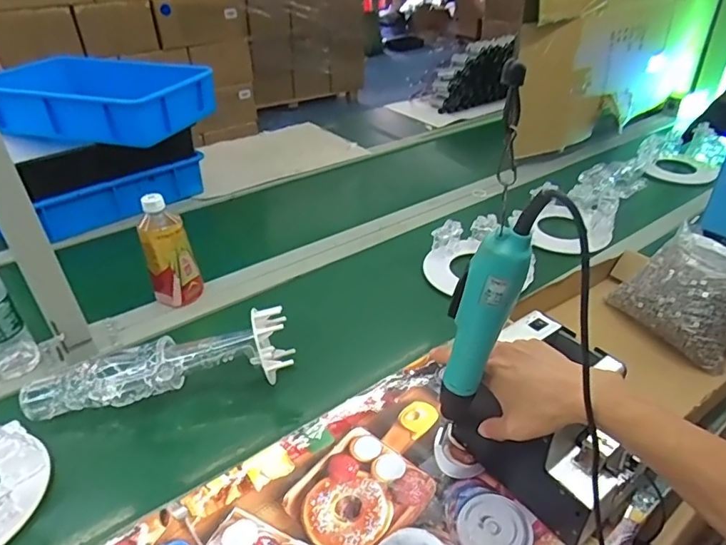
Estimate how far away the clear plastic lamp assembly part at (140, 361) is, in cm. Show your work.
Endpoints: (18, 393), (294, 350)
Physical span ~ 37.0 cm
Span in the image = sqrt((294 - 18)**2 + (393 - 350)**2) = 279 px
Focal length ~ 520 px
Depth = focal length * physical span / span in the image = 520 * 37.0 / 279 = 69.0 cm
